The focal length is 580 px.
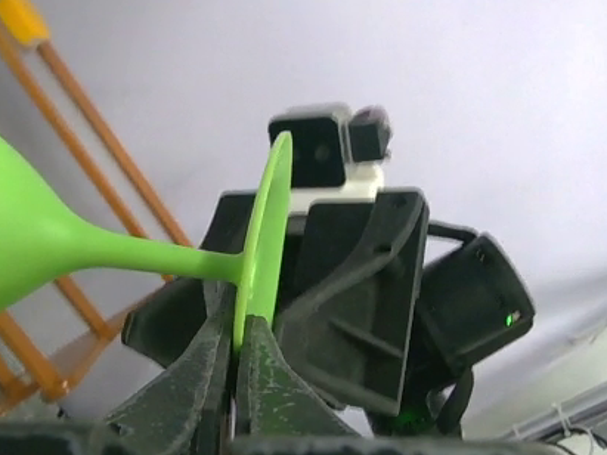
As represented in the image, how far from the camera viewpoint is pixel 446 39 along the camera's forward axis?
69.4cm

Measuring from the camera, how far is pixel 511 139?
73.8cm

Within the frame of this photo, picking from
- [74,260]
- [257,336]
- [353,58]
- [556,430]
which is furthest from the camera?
[556,430]

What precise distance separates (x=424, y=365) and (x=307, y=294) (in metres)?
0.19

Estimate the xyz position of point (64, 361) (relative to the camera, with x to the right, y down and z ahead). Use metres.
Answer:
(-0.239, 0.134, 0.558)

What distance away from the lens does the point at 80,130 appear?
1.835 ft

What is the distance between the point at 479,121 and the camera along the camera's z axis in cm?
72.5

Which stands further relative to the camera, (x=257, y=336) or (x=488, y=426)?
(x=488, y=426)

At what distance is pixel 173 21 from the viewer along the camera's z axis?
2.133 ft

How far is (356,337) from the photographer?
22.7cm

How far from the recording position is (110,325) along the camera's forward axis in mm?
594

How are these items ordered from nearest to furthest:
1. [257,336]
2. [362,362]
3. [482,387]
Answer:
[257,336]
[362,362]
[482,387]

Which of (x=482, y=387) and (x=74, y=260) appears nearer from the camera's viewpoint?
(x=74, y=260)

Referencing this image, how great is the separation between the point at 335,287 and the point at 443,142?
55.4cm

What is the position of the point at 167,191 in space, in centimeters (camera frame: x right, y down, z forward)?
(-16.6, -4.4, 69.8)

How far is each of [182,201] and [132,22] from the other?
0.21 m

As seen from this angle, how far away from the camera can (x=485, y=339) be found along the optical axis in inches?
13.40

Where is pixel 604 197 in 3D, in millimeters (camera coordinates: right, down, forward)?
(391, -38, 776)

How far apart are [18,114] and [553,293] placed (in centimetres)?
72.6

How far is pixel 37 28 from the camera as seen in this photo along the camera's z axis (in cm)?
50.9

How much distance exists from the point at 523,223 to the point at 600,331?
0.691 ft

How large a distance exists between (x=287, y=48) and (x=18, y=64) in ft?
1.00

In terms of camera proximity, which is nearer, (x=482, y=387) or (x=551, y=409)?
(x=551, y=409)
